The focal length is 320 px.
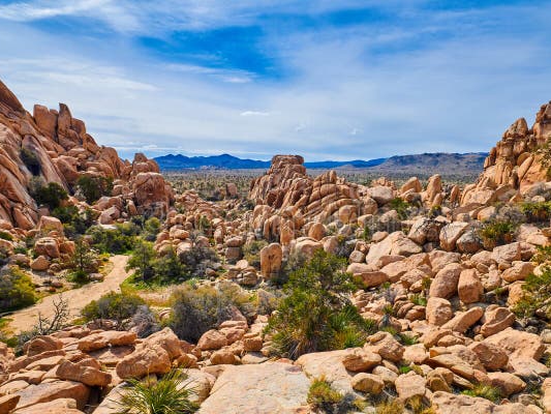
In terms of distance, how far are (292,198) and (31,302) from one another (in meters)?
32.5

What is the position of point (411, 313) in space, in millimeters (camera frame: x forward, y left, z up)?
(13975, -6171, -4768)

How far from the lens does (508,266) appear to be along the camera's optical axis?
14847 millimetres

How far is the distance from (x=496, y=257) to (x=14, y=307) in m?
31.1

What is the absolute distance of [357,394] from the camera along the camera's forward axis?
7.44m

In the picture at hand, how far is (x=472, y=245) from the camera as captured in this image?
18.9 m

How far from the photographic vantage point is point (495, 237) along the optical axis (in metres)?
18.1

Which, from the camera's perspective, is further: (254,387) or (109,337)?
(109,337)

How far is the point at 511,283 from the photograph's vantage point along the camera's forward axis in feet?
44.8

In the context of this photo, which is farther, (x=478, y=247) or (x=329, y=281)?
(x=478, y=247)

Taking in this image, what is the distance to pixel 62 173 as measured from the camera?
203ft

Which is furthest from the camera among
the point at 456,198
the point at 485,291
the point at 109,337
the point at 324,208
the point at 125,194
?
the point at 125,194

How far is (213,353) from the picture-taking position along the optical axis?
35.8 ft

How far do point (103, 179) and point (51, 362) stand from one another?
204 feet

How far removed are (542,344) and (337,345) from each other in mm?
6398

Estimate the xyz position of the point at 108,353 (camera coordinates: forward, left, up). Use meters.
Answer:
(10.41, 5.18, -4.58)

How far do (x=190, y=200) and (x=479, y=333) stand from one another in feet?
207

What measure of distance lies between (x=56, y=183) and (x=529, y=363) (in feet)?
190

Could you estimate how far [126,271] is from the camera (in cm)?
3416

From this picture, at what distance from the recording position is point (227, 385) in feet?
26.6

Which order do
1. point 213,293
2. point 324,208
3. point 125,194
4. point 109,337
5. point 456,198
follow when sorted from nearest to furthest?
point 109,337 → point 213,293 → point 456,198 → point 324,208 → point 125,194

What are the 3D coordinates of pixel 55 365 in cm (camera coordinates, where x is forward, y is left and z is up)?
(909, 589, -428)

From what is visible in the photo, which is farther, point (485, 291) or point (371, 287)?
point (371, 287)
